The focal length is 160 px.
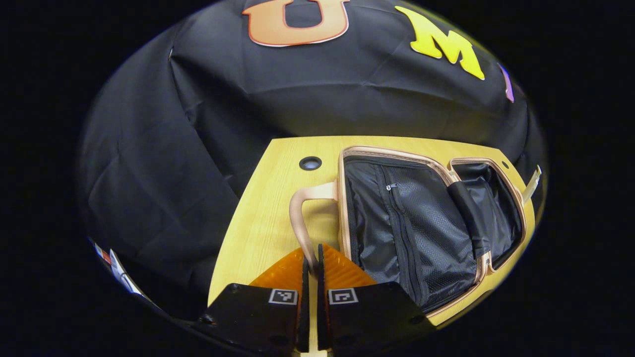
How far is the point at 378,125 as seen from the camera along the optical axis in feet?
1.263

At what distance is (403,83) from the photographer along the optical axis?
10.79 inches

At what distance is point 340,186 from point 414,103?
1.172ft

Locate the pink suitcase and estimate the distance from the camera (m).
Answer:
[426,233], 0.164 m

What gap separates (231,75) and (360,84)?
32.4 centimetres

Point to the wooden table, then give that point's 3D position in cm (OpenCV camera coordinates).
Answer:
(268, 217), at (-7.8, 6.8, 23.8)

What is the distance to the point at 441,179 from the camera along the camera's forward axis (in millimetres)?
226

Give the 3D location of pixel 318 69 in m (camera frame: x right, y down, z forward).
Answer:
(0.004, -0.290, 0.275)

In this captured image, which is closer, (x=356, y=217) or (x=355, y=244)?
(x=355, y=244)

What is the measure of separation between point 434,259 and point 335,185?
181mm

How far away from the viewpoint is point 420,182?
223mm

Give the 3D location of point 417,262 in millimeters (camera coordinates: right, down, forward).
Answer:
(121, 113, 136)

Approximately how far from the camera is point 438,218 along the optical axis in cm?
17.5

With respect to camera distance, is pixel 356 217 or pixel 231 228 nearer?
pixel 356 217

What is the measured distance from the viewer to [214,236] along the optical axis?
17.74 inches

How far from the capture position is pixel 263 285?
0.070m

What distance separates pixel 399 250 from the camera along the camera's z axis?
151 mm

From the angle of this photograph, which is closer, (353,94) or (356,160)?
(356,160)

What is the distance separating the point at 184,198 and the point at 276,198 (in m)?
0.331
